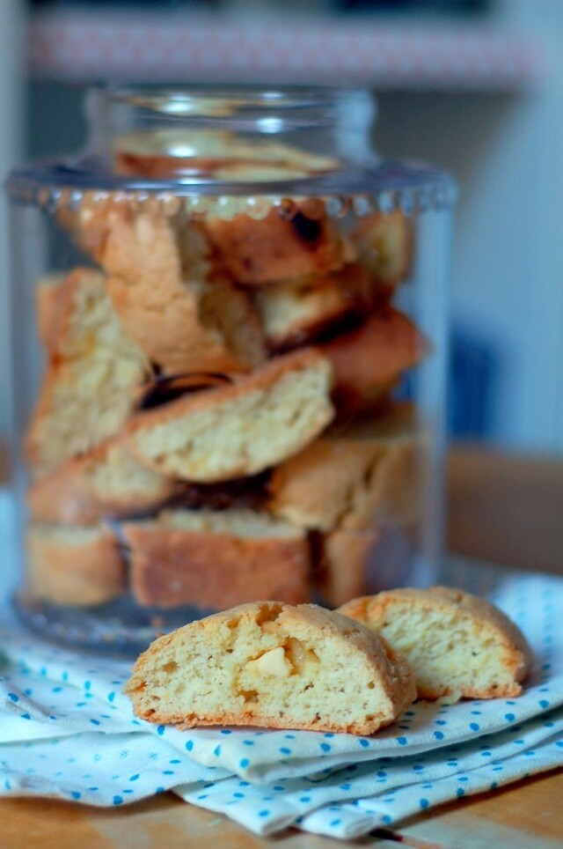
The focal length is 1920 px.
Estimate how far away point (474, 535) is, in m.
0.781
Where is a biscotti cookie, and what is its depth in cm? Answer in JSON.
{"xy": [272, 673], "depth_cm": 51.7}
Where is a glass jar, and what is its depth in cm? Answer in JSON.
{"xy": [223, 360], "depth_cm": 60.4}
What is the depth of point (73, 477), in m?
0.630
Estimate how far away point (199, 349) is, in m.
0.602
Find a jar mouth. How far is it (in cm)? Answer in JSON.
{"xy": [226, 129], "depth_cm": 62.4}
